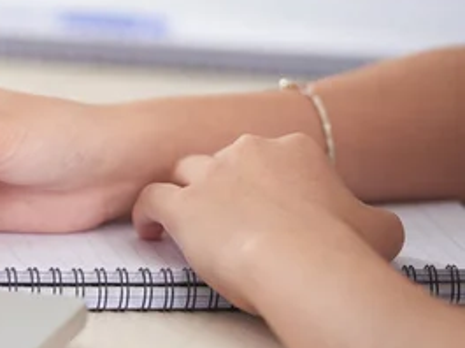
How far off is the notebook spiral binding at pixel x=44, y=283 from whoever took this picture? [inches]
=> About 41.9 in
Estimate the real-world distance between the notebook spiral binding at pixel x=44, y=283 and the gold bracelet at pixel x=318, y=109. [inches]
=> About 8.7 in
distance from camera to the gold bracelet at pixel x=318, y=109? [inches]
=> About 48.5 in
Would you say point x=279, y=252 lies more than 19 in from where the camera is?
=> Yep
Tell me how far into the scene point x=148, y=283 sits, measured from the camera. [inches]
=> About 42.0 in
